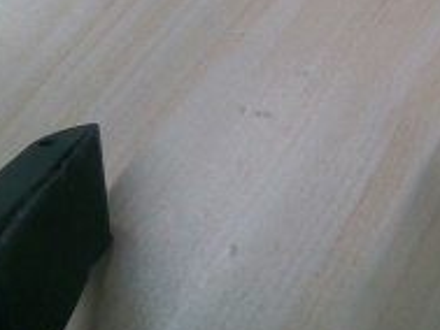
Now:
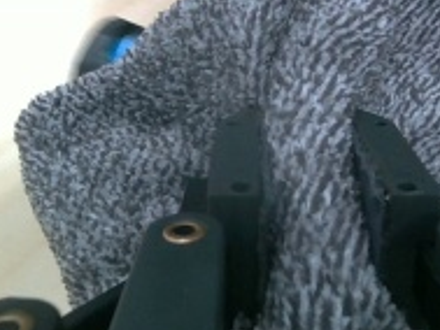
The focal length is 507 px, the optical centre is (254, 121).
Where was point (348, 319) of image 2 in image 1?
out of view
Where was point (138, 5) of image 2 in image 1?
out of view
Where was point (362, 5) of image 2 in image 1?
out of view
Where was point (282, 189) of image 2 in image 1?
moved
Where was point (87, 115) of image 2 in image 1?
out of view
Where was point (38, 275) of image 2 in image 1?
out of view
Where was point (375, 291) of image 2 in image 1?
moved
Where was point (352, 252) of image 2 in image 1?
moved
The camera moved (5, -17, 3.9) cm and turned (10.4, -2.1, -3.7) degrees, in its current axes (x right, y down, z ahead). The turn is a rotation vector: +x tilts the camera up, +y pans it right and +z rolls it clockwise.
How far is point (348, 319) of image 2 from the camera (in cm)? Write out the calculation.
Match in image 1: out of view, so can't triangulate
Depth by eye ≈ 7.5 cm
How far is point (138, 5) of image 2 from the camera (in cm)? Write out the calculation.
Match in image 1: out of view, so can't triangulate
Depth by eye ≈ 28.5 cm
